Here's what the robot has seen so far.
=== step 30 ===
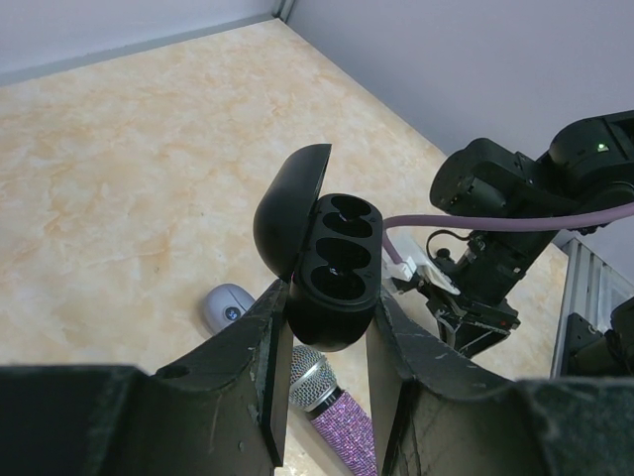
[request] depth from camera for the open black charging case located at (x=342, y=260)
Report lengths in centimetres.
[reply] 12.7 cm
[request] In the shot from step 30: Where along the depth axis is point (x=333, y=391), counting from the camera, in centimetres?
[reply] 36.8 cm
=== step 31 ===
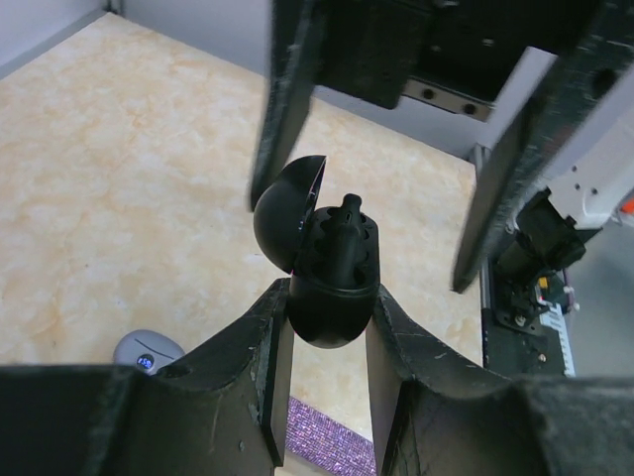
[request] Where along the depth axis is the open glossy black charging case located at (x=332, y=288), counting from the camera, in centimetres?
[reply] 10.8 cm
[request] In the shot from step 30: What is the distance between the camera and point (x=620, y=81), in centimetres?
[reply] 64.9 cm
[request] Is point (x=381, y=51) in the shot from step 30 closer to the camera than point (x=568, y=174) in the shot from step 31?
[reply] No
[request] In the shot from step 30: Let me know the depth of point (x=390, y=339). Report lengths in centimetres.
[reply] 9.3 cm
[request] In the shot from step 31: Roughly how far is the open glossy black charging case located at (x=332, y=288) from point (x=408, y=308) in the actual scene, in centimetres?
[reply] 44.7 cm
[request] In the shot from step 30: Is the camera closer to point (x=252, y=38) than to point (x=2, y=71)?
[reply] No
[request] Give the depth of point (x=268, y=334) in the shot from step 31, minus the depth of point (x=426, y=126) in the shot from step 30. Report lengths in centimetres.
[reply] -74.9 cm
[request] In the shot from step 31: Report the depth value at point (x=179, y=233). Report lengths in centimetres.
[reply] 50.3 cm
